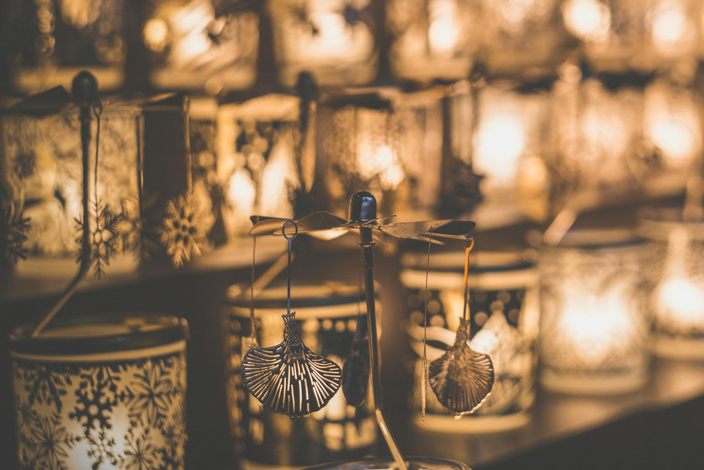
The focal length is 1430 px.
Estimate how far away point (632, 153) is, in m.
0.76
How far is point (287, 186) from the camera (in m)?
0.57
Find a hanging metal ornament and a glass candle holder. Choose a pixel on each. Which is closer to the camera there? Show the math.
Hanging metal ornament: pixel (290, 367), depth ≈ 47.6 cm
Glass candle holder: pixel (486, 331), depth ≈ 63.9 cm
Depths: 47.6 < 63.9
Closer: hanging metal ornament
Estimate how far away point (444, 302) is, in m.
0.64
